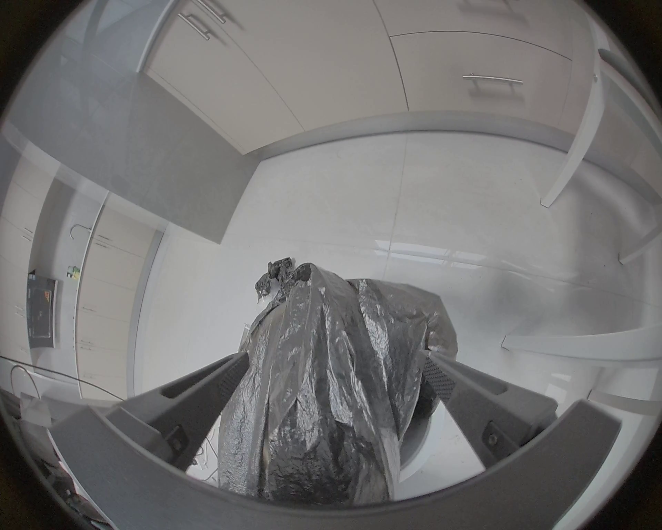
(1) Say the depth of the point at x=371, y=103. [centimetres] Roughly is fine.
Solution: The point at x=371, y=103 sits about 41 centimetres away.
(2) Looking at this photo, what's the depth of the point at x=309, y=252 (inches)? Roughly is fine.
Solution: Roughly 21 inches.
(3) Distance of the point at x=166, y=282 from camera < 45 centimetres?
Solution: Nope.
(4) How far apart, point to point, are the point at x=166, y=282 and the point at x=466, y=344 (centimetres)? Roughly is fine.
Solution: 173 centimetres
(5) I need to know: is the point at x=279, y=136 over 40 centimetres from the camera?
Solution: Yep.
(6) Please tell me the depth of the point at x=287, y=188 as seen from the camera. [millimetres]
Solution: I'd say 679 millimetres.
